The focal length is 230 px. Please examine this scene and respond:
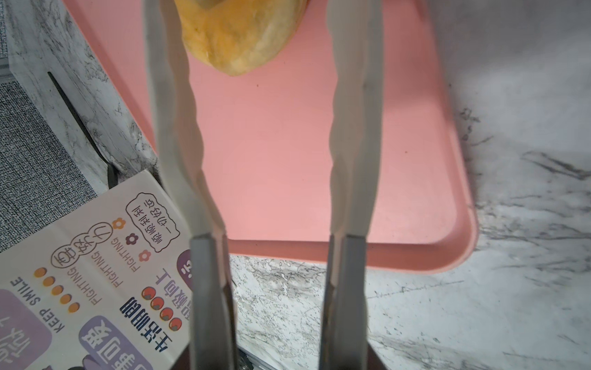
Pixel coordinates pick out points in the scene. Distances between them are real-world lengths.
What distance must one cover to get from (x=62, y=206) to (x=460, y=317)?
83.3 cm

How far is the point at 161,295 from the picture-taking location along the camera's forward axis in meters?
0.279

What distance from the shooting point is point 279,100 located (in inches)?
5.90

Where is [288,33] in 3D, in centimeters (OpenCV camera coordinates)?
(-0.4, -6.6, 10.9)

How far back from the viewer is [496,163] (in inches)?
4.40

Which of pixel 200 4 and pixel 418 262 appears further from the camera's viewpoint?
pixel 418 262

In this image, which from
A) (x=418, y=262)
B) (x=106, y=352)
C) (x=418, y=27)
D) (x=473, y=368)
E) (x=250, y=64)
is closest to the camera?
(x=418, y=27)

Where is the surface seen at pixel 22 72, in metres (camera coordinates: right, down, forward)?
(-0.572, -0.220, 0.445)

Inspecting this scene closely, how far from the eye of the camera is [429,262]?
14.2cm

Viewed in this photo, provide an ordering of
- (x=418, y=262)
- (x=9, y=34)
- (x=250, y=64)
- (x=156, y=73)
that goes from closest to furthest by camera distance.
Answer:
(x=156, y=73)
(x=250, y=64)
(x=418, y=262)
(x=9, y=34)

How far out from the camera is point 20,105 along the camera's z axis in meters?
0.516

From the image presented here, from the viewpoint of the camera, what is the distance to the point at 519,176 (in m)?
0.110

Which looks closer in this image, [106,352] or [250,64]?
[250,64]

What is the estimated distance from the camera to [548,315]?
0.439 ft

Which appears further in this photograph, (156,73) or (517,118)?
(517,118)

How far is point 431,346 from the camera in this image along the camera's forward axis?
0.192 m

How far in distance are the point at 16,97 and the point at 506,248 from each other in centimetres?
89.7

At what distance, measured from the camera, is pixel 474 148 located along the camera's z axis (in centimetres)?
11.3

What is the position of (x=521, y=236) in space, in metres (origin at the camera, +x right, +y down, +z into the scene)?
(0.110, 0.024, 0.122)

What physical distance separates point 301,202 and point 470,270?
112mm

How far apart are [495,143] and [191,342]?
137 mm

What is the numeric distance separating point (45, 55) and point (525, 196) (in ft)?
1.882

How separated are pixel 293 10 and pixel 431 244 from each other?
13.9 centimetres
